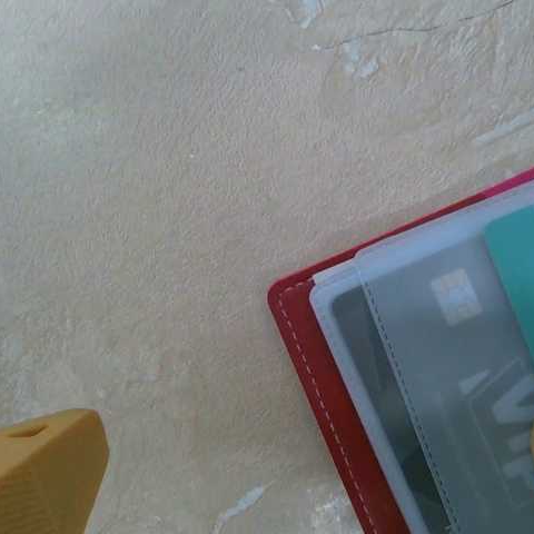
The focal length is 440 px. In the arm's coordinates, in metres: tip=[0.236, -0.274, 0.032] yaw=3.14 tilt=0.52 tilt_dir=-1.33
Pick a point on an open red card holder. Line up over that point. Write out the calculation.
Open red card holder: pixel (299, 366)
Going straight down, the gripper lands at: (323, 404)
Gap right in the image ≈ -0.006 m
Gap up in the image ≈ 0.009 m
Image right, in the arm's axes = (cos(yaw), sin(yaw)) = (cos(3.14), sin(3.14)) = (-1.000, 0.002)
Image up, in the arm's axes = (-sin(yaw), cos(yaw)) = (-0.002, -1.000)
Move = gap right · image right + gap up · image up = -0.006 · (-1.000, 0.002) + 0.009 · (-0.002, -1.000) = (0.006, -0.009) m
New position = tip + move = (0.236, -0.274) + (0.006, -0.009) = (0.242, -0.283) m
Distance to move = √(0.006² + (-0.009)²) = 0.011 m
Lined up already (within 0.02 m)? 0.011 < 0.02, so yes
